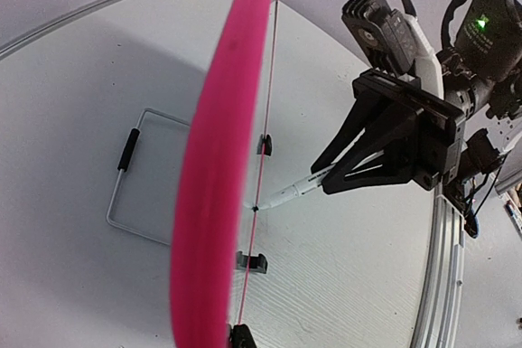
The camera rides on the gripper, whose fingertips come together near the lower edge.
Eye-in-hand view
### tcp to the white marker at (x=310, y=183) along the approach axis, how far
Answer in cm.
12.2 centimetres

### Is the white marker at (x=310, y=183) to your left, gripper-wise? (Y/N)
N

